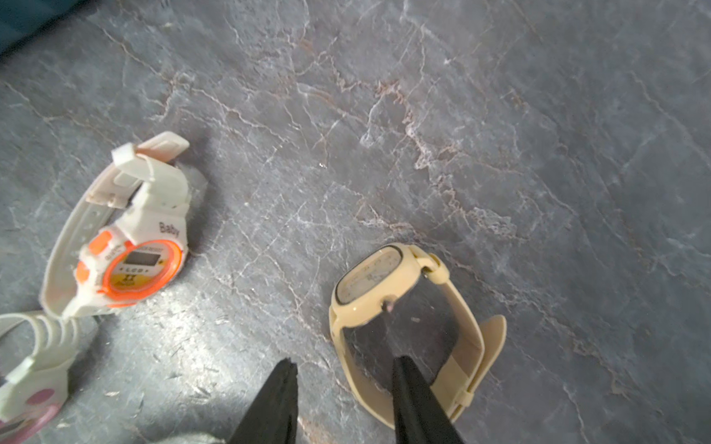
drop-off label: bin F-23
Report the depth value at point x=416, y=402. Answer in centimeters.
From the viewpoint of this photo, point x=416, y=402 is 7.5 centimetres away.
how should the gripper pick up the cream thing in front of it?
gently, by the strap
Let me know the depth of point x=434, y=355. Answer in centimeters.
Seen from the camera, point x=434, y=355 lies at a depth of 12.4 centimetres.
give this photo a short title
watches on grey marble
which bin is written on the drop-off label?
the label says bin F-23.
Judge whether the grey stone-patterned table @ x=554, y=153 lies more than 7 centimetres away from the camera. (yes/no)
yes
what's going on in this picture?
a few light-coloured wristwatches are lying on a dark grey marbled surface, with the dark tips of a gripper at the bottom edge.
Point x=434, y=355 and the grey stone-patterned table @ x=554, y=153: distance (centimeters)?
Going straight from point x=434, y=355 to the grey stone-patterned table @ x=554, y=153 covers 9.8 centimetres.
